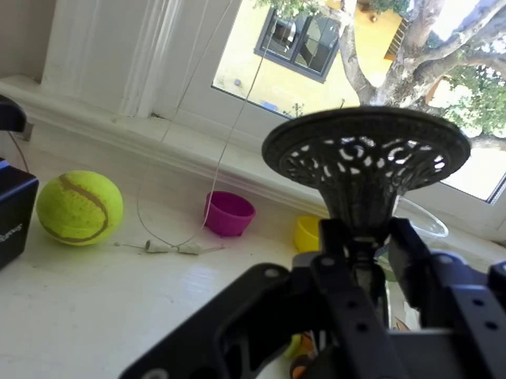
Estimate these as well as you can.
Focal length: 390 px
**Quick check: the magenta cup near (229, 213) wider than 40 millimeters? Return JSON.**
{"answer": true}

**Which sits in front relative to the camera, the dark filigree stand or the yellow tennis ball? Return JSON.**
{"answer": "dark filigree stand"}

